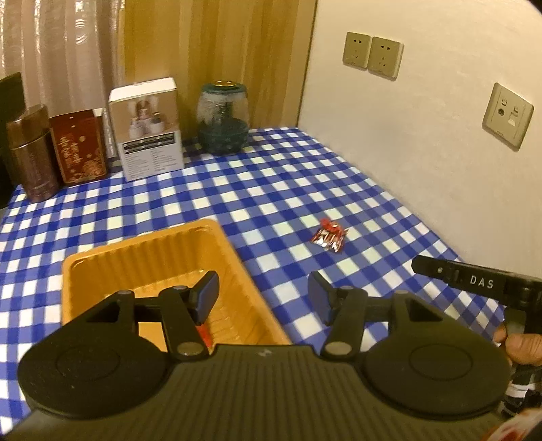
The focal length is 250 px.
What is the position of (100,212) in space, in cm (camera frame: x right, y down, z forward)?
(-30.5, -0.4, 40.0)

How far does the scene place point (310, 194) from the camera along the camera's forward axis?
1.651 ft

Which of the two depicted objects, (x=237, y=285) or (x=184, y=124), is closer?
(x=237, y=285)

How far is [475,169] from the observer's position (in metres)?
0.333

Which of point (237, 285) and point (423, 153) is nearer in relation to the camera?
point (237, 285)

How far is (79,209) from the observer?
0.396 metres

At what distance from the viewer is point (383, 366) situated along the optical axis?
1.93 inches

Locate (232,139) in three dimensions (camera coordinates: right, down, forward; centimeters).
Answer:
(-7.3, -17.2, 56.2)

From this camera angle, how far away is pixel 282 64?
0.619 m

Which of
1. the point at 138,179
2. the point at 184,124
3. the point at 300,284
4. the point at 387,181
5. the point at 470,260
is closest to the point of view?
the point at 300,284

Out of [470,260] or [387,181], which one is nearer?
[470,260]

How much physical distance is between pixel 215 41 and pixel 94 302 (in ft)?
1.933

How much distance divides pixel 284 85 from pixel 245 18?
0.240 meters

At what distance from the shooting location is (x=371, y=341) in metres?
0.266

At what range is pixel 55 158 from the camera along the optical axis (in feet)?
1.315

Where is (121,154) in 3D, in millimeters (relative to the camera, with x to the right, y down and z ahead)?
(-288, -120, 441)

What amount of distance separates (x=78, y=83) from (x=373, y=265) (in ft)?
4.972

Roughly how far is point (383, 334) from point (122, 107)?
0.559m

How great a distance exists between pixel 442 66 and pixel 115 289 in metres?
0.657

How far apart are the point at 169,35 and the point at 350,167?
544 millimetres

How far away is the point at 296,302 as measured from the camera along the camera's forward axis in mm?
314

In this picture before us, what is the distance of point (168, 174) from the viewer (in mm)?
508

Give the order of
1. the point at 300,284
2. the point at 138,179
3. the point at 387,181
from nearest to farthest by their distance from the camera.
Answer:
the point at 300,284, the point at 138,179, the point at 387,181
